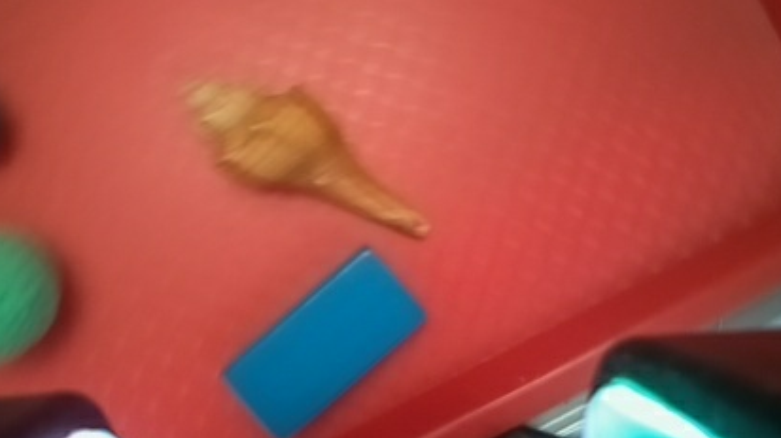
Along its longest axis, the blue block @ (362, 312) measures 59 mm.
To grasp the blue block @ (362, 312), the gripper must open about 29 mm.
Of the red tray @ (568, 14) and the orange seashell @ (277, 138), the shallower in depth is the orange seashell.
The distance separating the orange seashell @ (277, 138) and the blue block @ (362, 312) is roughly 59 mm.
